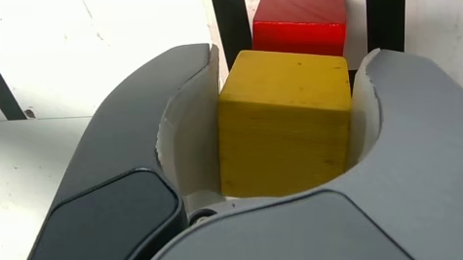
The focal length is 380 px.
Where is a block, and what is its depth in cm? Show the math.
Location: (292, 21)
Opposite edges: (254, 22), (345, 24)
Span in the image = √((345 - 254)² + (24 - 22)²) = 91 px
Physical span ≈ 3.9 cm
Distance from the camera = focal length · physical span / span in the image = 380 · 3.9 / 91 = 16.3 cm
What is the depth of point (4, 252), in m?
0.42
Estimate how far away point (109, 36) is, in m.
0.24
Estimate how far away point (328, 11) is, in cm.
17.2
